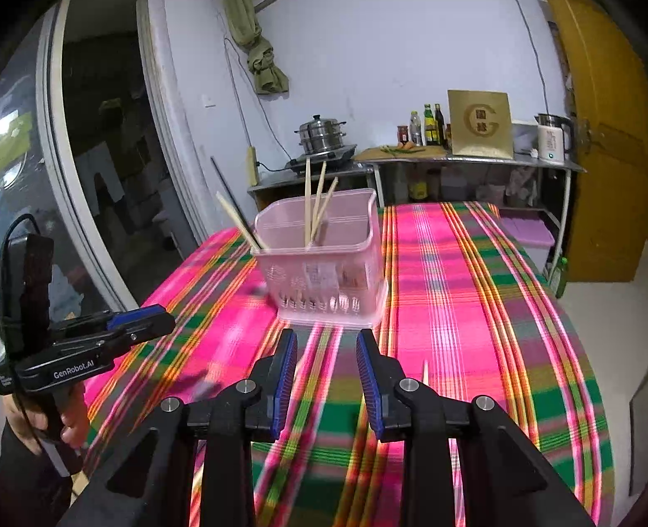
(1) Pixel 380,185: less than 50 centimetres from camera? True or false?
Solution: false
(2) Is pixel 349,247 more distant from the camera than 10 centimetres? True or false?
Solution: true
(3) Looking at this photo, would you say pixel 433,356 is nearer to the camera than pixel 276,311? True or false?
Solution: true
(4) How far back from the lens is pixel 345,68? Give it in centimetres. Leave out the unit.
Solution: 124.7
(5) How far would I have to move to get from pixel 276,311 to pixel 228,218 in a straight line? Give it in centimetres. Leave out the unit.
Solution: 108.9
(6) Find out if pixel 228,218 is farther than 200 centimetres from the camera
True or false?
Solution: false
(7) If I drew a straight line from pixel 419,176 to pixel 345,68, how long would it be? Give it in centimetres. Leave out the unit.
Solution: 83.3
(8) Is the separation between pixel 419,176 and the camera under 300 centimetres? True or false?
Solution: true
